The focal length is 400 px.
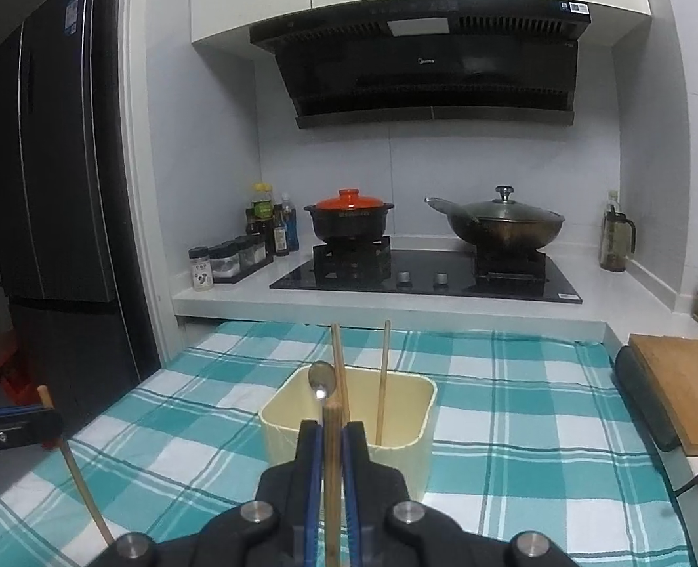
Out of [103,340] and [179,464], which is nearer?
[179,464]

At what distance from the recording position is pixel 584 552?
0.935 feet

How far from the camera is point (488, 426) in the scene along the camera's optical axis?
1.668 ft

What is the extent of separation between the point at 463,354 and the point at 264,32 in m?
0.94

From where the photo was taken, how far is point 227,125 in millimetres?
1199

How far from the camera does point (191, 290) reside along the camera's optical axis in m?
1.01

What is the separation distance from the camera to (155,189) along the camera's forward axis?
2.992 feet

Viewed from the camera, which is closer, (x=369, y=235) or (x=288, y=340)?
(x=288, y=340)

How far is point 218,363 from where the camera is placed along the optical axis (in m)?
0.74

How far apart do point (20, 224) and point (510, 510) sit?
1.58 meters

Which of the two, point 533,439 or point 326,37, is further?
point 326,37

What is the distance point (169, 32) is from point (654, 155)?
132.7 cm

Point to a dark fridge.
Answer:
(54, 147)

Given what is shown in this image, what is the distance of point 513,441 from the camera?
470 millimetres

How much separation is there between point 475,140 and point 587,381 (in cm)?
87.1

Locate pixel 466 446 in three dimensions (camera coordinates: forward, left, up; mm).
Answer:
(475, -154, -207)

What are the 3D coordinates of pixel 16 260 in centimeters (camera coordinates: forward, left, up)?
(114.1, 125.1, 12.5)

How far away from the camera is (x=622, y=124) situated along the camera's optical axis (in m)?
0.99
